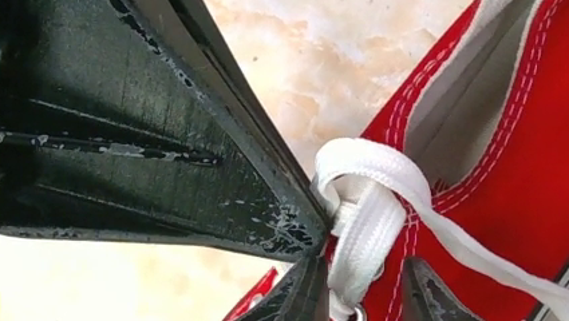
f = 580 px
is the point at (360, 290) closer than 9cm to the camera
True or false? false
Please report the distance between the lens and the point at (74, 68). (in cm) Round it. 13cm
How far away does the point at (470, 94) sit from the point where this was shot? (in cm) Round it. 14cm
Is the distance from the camera to the point at (3, 310) greater than the distance to the point at (309, 221)? True or false? true
How far is the point at (497, 11) from where the picture was taken? (in cm) Round it. 13cm
What is the Euclidean distance between the point at (497, 11) and the point at (470, 94)? (in cm) Round it. 2cm
What is the Euclidean distance between the point at (74, 68) and the point at (317, 294)? (in cm) Round it. 7cm
